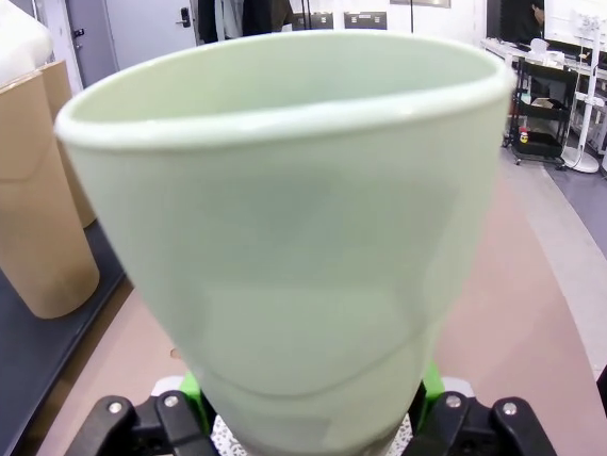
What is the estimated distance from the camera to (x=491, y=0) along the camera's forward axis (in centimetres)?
307.6

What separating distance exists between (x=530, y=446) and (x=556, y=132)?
9.779 ft

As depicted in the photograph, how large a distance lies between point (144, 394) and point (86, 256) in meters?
0.116

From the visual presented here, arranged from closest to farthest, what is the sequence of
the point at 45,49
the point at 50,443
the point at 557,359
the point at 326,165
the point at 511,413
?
1. the point at 326,165
2. the point at 511,413
3. the point at 50,443
4. the point at 557,359
5. the point at 45,49

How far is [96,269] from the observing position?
0.851 feet

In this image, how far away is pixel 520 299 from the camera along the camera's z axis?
22.1 cm

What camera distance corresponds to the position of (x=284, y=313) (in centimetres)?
5.7

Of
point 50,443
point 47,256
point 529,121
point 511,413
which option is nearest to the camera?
point 511,413

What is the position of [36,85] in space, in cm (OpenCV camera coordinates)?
(-15.5, -8.5, 17.3)

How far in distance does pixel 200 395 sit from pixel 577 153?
9.803ft

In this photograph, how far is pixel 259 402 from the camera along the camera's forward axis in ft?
0.250

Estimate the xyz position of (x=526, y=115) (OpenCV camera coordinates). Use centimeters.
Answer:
(150.8, -76.8, 220.1)

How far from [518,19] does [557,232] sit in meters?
2.789

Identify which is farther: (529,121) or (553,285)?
(529,121)

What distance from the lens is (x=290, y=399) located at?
0.074 meters

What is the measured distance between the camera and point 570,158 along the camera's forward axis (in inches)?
89.33

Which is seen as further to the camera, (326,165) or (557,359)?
(557,359)

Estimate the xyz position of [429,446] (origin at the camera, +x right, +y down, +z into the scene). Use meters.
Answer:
(0.029, 0.049, 0.074)

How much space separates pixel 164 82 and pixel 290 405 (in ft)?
0.273

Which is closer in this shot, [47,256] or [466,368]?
[466,368]

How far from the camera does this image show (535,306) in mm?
214

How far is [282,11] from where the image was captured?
3297 mm

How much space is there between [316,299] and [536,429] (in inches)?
2.74
